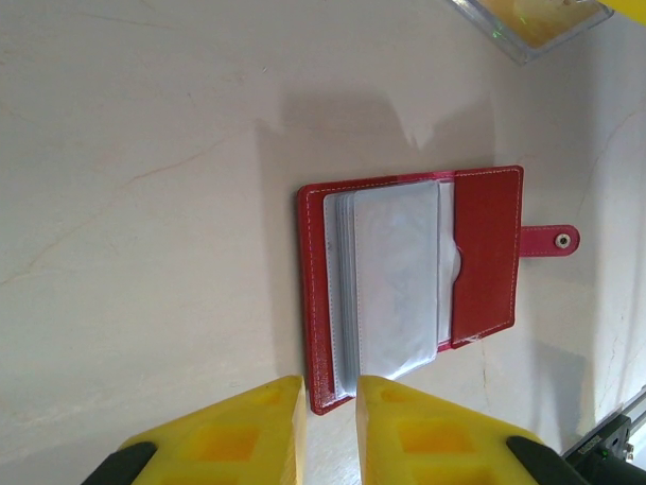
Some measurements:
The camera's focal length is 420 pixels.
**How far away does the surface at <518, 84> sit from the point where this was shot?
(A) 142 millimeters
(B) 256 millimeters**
B

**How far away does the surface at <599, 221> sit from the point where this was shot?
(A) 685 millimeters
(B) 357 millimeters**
B

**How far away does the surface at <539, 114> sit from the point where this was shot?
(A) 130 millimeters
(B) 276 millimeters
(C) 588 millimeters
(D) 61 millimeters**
B

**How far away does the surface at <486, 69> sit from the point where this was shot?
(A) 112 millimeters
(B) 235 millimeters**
B

